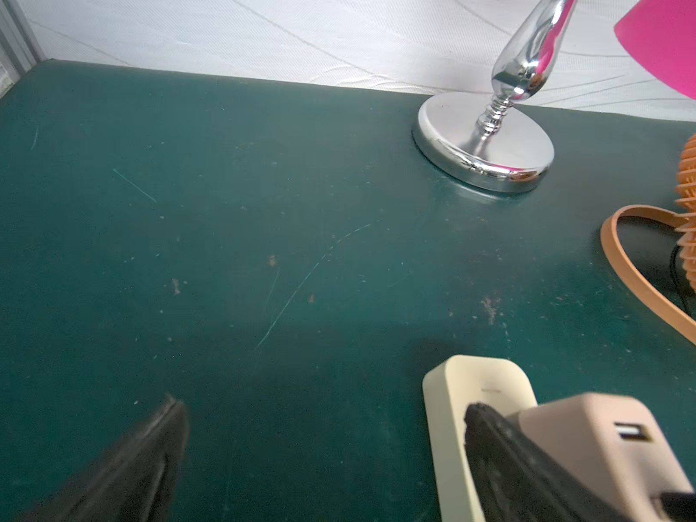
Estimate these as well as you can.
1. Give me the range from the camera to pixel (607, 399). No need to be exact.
10 cm
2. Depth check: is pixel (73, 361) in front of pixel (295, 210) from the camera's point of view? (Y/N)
Y
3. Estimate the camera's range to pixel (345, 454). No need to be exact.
14 cm
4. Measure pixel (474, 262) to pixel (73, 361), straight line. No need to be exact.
26 cm
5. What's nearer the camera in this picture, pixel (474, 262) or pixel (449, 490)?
pixel (449, 490)
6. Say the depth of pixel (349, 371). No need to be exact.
17 cm
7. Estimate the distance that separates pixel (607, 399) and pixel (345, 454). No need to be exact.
11 cm
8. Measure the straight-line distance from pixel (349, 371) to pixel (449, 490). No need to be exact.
7 cm
